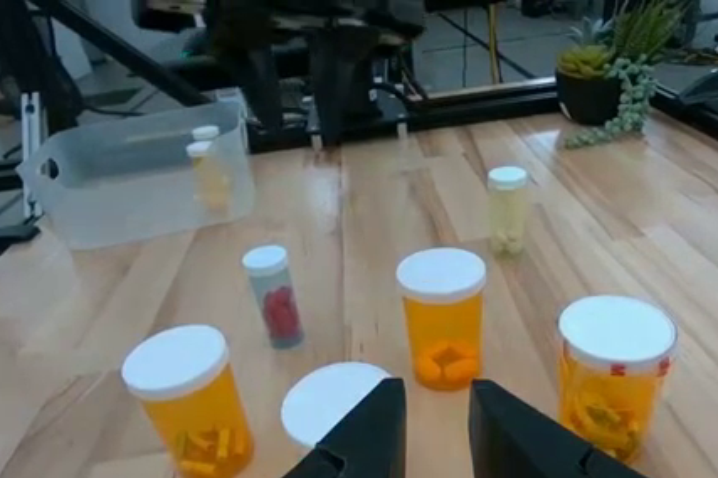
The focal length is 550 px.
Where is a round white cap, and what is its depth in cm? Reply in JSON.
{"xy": [325, 394], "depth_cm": 20.4}
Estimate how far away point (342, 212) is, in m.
0.519
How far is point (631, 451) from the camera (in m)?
0.244
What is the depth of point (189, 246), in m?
0.491
